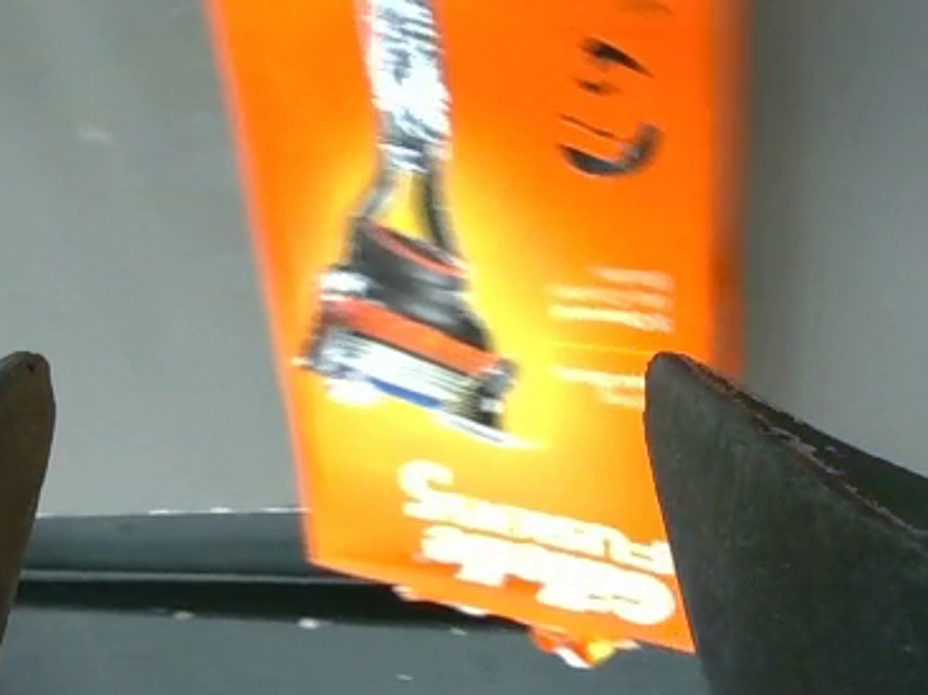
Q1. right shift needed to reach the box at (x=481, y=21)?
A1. yes

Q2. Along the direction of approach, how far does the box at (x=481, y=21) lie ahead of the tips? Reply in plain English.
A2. Along the gripper's pointing direction, the box at (x=481, y=21) lies ahead of the fingertips by 6.8 centimetres.

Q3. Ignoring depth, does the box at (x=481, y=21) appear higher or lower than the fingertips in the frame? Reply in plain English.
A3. The box at (x=481, y=21) is higher in the frame.

